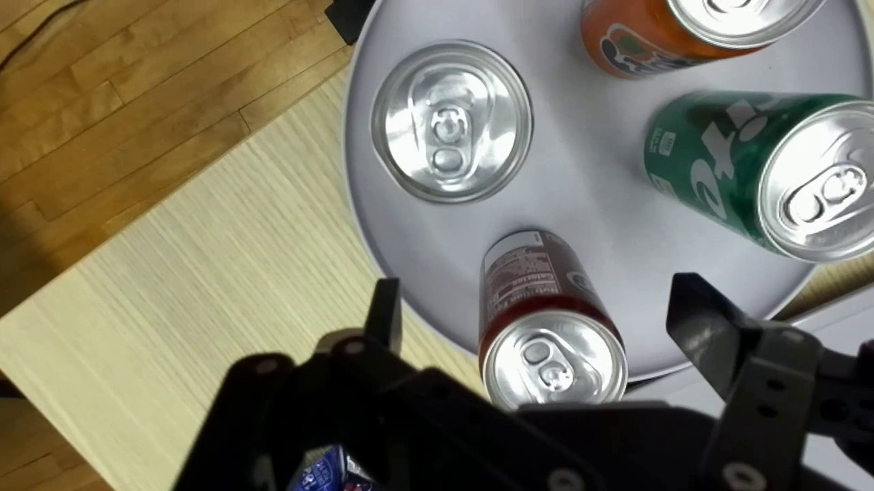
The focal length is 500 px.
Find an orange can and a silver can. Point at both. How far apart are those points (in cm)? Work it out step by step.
Orange can: pixel (647, 36), depth ≈ 17.6 cm
Silver can: pixel (453, 120), depth ≈ 16.5 cm
Difference across the image ≈ 7.6 cm
Depth difference = 17.6 − 16.5 = 1.1 cm
Distance = √(difference across the image² + depth difference²) = √(7.6² + 1.1²) = 7.7 cm
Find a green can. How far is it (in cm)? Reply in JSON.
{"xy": [760, 155], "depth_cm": 16.5}
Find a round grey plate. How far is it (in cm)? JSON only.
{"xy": [581, 193], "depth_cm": 27.3}
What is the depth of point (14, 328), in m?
0.321
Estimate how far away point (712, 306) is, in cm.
13.4
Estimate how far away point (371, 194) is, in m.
0.274
